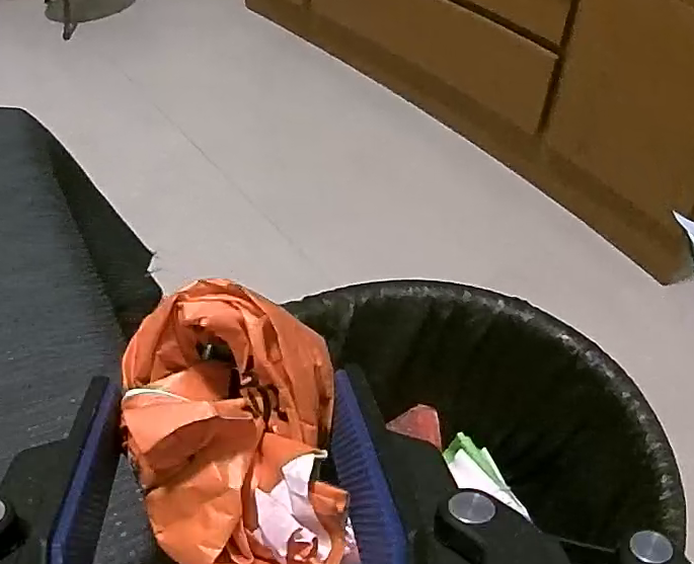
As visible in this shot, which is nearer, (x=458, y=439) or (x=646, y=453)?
(x=646, y=453)

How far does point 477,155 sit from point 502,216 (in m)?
0.18

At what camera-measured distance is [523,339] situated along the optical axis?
1.085ft

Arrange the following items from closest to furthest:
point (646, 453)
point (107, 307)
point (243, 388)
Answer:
1. point (243, 388)
2. point (107, 307)
3. point (646, 453)

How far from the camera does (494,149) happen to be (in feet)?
3.96

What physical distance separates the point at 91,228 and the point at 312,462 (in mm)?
240

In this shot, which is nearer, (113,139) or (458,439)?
(458,439)

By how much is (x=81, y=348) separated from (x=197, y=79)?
131.2 cm

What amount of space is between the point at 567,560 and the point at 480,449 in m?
0.29

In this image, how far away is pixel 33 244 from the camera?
0.628 ft

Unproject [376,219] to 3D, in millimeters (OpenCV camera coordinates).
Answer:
(52, -108, 1079)

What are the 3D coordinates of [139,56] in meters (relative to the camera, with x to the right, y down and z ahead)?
(-0.508, -0.568, 1.419)

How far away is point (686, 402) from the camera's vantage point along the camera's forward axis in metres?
0.86

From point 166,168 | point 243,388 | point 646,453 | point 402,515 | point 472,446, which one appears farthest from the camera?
point 166,168

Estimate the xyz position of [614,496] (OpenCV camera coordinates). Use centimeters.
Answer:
(14.4, 11.2, 29.1)

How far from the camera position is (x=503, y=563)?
0.07 m

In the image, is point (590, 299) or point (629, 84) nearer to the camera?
point (629, 84)

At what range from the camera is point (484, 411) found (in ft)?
1.15

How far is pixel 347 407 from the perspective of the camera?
10.9 cm

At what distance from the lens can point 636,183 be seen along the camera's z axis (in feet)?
3.17

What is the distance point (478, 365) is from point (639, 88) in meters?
0.74

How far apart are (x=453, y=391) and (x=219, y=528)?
0.880 ft

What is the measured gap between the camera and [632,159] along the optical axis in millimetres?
948
